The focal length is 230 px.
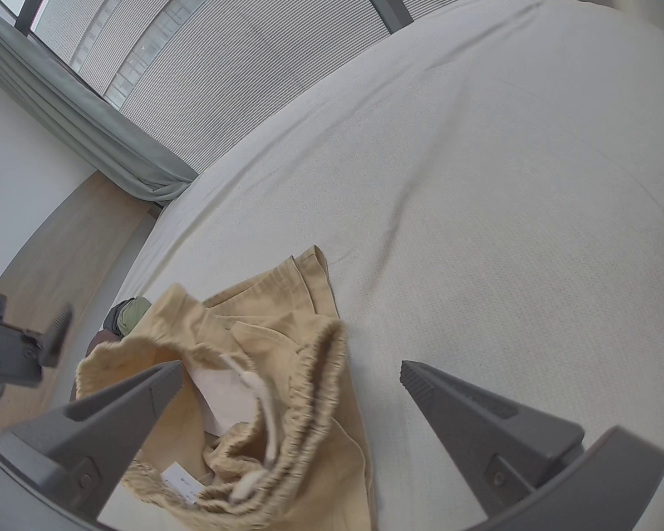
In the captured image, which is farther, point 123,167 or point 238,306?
point 123,167

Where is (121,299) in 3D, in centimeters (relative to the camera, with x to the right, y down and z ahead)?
(-76.1, 14.4, 65.0)

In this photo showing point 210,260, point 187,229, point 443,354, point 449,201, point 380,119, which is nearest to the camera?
point 443,354

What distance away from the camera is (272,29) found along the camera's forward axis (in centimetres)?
72.5

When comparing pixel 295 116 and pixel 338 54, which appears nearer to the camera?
pixel 295 116

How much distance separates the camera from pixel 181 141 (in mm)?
1007

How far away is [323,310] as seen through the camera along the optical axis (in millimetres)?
202

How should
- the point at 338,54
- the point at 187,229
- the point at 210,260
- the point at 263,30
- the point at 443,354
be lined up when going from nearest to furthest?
the point at 443,354 → the point at 210,260 → the point at 187,229 → the point at 263,30 → the point at 338,54

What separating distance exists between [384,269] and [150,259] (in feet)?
2.775

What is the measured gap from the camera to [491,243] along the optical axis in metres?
0.154

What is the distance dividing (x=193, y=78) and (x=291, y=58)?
19.41 inches

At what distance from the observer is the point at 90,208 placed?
763 millimetres

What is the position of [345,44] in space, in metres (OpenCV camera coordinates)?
(0.105, -1.007, 0.827)

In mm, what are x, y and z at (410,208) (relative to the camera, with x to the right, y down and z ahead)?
(73, -51, 211)

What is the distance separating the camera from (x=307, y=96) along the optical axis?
737 mm

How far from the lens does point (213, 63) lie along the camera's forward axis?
776 millimetres

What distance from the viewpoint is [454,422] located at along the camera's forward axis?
6.3 cm

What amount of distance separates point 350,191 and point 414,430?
0.784 ft

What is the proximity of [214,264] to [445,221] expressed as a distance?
1.132 feet

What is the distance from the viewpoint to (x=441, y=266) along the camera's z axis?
0.553 ft

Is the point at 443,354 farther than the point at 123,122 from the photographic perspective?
No

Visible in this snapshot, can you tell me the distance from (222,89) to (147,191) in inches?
26.75

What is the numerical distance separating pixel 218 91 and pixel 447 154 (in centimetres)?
118.4
